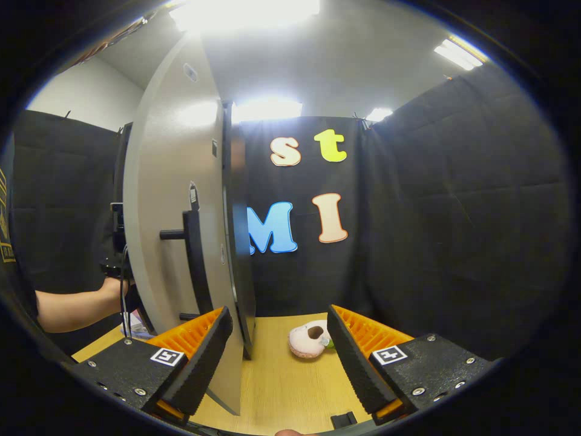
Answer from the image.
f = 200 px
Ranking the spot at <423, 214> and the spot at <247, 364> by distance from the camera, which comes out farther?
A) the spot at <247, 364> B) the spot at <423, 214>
B
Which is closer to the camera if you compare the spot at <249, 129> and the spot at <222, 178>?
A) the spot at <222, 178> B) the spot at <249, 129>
A
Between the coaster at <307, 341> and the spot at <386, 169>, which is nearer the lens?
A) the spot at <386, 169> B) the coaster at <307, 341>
B
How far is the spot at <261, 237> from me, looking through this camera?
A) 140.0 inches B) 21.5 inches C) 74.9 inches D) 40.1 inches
D
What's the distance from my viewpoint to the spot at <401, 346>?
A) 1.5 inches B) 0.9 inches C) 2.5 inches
C
